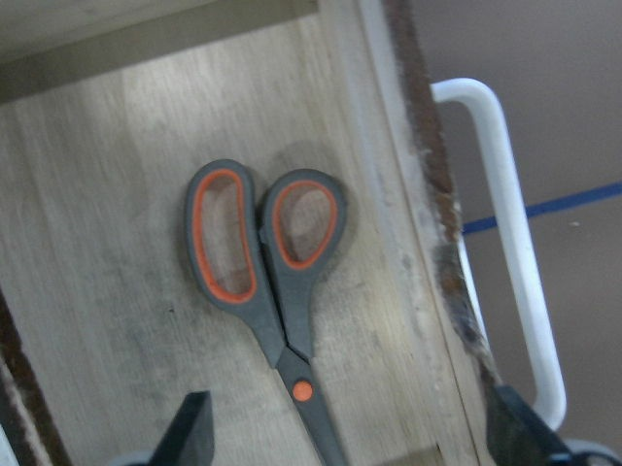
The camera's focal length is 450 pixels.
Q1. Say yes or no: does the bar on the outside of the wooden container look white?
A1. Yes, the bar looks white.

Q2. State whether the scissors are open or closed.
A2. closed

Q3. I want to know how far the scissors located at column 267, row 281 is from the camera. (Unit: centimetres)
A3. About 22.4 cm

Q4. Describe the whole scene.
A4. A pair of grey and orange scissors lies in a light wooden drawer or box. A white bar handle is attached to its outer side, and a brown surface with a blue line is visible beyond it. Dark gripper fingers show at the bottom edge of the photo.

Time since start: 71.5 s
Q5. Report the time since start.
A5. 71.5 s

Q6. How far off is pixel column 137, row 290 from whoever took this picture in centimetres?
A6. About 22.4 cm

